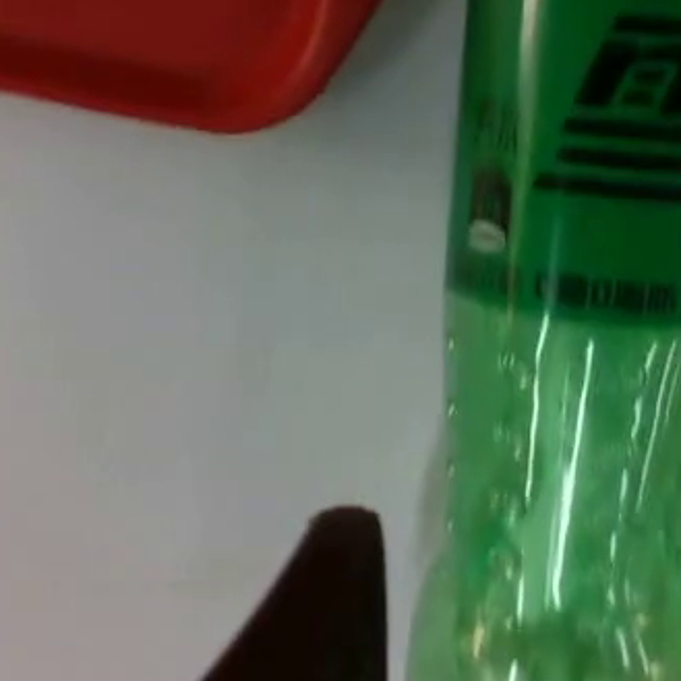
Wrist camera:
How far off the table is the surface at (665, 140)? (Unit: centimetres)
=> It's 5.9 cm up.
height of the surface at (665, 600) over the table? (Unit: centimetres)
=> It's 4.7 cm up.
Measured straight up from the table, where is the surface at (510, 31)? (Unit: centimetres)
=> It's 5.4 cm up.
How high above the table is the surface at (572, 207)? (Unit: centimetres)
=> Its height is 6.0 cm.
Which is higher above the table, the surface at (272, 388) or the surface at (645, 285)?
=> It's the surface at (645, 285).
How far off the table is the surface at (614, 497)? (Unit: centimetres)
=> It's 5.2 cm up.
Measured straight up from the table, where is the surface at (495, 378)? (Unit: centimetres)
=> It's 4.8 cm up.
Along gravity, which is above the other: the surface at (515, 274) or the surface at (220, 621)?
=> It's the surface at (515, 274).
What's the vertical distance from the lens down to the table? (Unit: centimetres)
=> The camera is at 26.7 cm.
